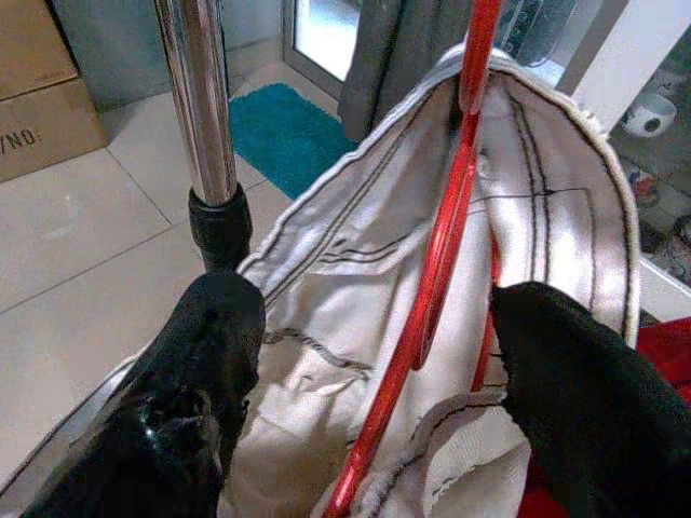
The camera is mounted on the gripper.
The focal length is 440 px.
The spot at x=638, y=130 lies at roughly 543 mm from the camera.
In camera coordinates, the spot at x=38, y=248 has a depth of 930 mm.
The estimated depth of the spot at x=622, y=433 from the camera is 63 mm.
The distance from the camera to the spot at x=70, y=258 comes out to 928 mm.
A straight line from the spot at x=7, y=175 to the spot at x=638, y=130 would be 1251 mm long.
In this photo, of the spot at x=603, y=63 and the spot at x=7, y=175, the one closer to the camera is the spot at x=603, y=63.
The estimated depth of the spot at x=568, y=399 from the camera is 74 mm.
